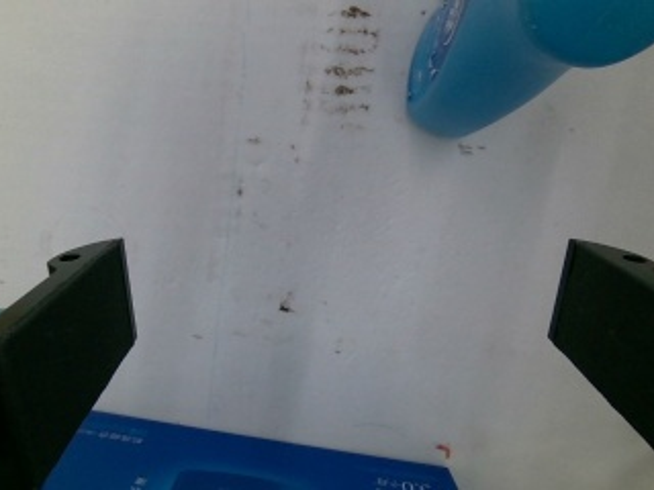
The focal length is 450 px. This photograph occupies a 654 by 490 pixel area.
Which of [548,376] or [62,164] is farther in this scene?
[548,376]

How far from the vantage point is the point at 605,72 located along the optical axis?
269 mm

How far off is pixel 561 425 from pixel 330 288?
17.0 centimetres

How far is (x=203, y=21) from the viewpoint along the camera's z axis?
0.26m

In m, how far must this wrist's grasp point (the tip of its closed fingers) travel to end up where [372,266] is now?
0.16

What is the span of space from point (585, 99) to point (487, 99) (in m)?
0.13

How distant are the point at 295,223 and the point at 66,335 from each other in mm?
201

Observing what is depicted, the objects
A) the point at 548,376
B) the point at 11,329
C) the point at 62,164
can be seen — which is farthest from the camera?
the point at 548,376

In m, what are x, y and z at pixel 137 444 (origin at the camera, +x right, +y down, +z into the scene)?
(-0.111, 0.117, 0.253)

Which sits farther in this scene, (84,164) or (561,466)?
(561,466)

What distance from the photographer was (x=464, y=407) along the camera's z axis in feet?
0.93

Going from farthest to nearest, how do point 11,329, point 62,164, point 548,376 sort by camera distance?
point 548,376 → point 62,164 → point 11,329

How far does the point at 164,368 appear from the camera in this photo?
10.77 inches

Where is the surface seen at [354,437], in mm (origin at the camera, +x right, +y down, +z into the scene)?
(17, 122, 281)

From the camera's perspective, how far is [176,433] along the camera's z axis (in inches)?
10.59

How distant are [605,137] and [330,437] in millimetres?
249

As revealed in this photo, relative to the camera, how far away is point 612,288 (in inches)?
3.39

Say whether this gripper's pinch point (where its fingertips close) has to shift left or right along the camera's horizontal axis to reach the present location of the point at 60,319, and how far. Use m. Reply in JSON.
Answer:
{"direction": "left", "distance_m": 0.047}

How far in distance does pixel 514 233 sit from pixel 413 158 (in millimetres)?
76

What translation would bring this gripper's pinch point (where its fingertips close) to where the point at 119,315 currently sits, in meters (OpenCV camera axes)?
(-0.047, 0.007, -0.022)

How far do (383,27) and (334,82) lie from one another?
0.140 feet

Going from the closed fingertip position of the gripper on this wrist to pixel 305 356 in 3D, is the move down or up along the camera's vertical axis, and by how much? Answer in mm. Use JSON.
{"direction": "down", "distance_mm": 62}

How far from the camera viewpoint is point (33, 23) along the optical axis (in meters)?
0.25

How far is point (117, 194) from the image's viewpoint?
26.4 centimetres

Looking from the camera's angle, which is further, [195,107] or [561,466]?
[561,466]

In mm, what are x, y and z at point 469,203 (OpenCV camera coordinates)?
(85, -25, 272)

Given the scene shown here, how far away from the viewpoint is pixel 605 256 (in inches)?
3.51
